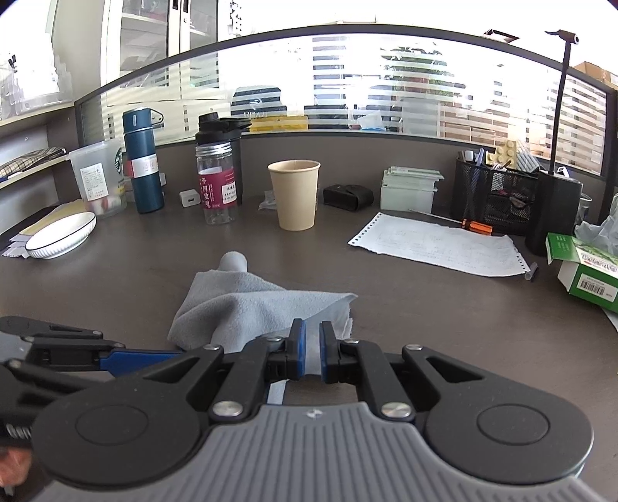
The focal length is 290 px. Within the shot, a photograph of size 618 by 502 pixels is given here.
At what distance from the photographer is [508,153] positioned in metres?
0.423

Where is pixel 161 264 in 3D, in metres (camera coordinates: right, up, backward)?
(-0.204, -0.011, -0.352)

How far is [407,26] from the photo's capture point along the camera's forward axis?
1.237 feet

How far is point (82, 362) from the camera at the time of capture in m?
0.131

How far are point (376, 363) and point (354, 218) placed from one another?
0.401 meters

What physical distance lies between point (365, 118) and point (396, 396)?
528 mm

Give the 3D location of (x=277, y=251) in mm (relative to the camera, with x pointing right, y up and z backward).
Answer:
(-45, 7, -375)

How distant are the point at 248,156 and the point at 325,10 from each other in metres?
4.133

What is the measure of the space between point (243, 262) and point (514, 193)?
1.398ft

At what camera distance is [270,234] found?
1.377ft

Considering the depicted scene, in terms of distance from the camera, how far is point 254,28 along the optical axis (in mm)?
2102

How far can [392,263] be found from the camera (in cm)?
33.7

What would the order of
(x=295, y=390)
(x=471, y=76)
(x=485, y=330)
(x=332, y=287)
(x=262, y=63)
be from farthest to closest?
(x=262, y=63) → (x=471, y=76) → (x=332, y=287) → (x=485, y=330) → (x=295, y=390)

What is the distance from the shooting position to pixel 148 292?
0.294 meters

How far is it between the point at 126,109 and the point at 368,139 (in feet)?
2.140

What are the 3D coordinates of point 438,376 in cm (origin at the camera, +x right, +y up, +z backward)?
(3.5, -3.3, -6.8)

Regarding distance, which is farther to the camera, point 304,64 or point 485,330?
point 304,64

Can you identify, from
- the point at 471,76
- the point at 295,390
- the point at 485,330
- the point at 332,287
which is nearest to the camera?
the point at 295,390

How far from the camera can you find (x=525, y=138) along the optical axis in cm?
41.1

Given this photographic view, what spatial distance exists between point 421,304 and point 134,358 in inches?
9.70

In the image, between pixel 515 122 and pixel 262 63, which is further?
pixel 262 63

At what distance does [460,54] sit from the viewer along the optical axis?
37.8cm

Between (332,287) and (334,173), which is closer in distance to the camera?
(332,287)
